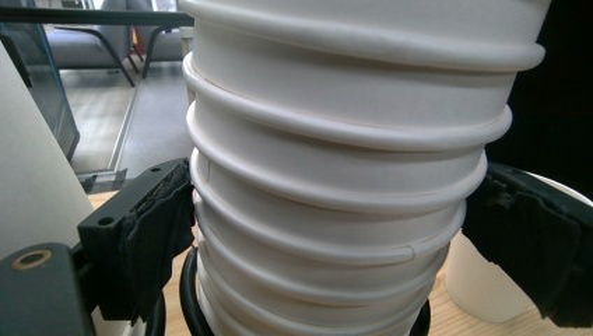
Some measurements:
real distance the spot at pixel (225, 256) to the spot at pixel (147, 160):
186.4cm
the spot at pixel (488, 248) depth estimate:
8.6cm
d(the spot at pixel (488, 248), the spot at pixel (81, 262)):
10.3cm
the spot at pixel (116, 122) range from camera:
215.6cm
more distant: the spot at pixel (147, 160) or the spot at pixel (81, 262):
the spot at pixel (147, 160)
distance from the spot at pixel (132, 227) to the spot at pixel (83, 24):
107.4cm
